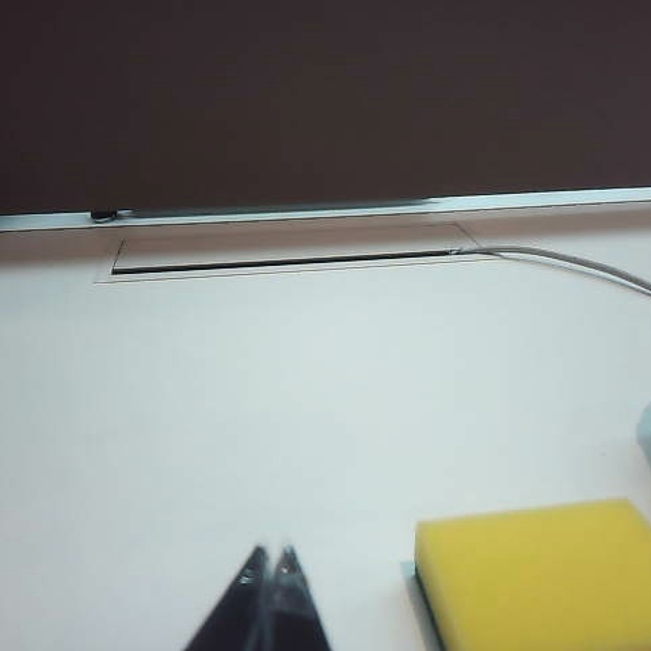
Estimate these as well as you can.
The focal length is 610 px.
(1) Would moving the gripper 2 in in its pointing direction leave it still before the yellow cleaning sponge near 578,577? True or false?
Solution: true
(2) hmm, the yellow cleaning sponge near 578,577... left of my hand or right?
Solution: right
